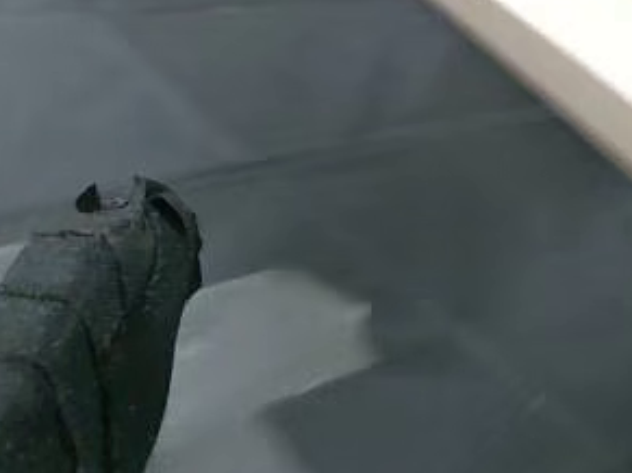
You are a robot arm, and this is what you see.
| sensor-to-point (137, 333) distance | 3.3 inches. |
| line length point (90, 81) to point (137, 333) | 11.7 inches. |
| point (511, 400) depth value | 9.4 inches. |
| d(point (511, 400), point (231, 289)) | 3.3 inches. |
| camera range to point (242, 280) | 10.5 inches. |
